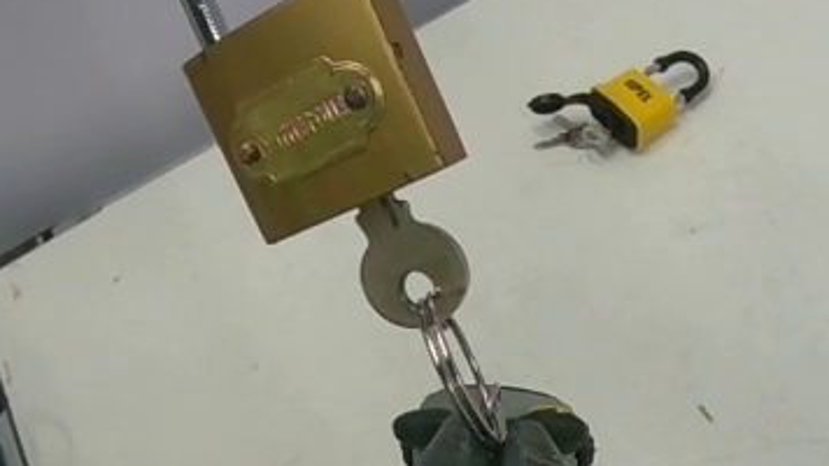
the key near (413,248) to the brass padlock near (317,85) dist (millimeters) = 25
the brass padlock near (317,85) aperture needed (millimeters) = 28
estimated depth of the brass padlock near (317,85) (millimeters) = 121
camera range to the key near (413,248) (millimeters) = 134
